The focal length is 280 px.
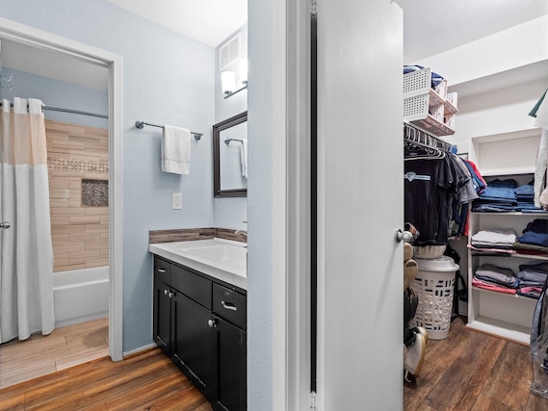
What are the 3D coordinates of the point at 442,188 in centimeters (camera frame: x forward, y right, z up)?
(228, 132, 14)

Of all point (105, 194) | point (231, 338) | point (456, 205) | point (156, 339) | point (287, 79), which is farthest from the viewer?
point (105, 194)

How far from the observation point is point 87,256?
3.03 m

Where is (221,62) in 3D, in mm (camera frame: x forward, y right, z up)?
(2340, -434, 1190)

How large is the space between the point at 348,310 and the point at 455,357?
1.63 metres

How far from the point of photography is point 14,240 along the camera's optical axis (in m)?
2.23

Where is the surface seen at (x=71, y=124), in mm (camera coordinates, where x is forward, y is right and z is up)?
(2952, -2163, 865)

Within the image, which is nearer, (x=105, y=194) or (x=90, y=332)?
(x=90, y=332)

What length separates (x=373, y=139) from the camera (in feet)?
3.80

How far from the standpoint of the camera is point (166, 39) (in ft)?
7.08

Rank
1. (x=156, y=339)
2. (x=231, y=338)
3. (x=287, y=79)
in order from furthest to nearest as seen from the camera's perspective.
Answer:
(x=156, y=339)
(x=231, y=338)
(x=287, y=79)

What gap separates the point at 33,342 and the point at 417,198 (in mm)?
3250

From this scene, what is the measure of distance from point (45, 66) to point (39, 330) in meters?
2.37

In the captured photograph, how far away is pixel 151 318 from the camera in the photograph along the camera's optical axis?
208 centimetres

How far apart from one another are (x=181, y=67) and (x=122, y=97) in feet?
1.87

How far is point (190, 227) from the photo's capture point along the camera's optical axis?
233 centimetres

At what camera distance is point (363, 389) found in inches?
44.2

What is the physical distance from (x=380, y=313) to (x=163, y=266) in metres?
1.40

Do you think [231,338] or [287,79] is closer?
[287,79]

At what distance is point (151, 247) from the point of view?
2050 millimetres

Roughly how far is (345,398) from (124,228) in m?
1.69

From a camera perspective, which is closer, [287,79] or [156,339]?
[287,79]

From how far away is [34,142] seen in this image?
2.28m
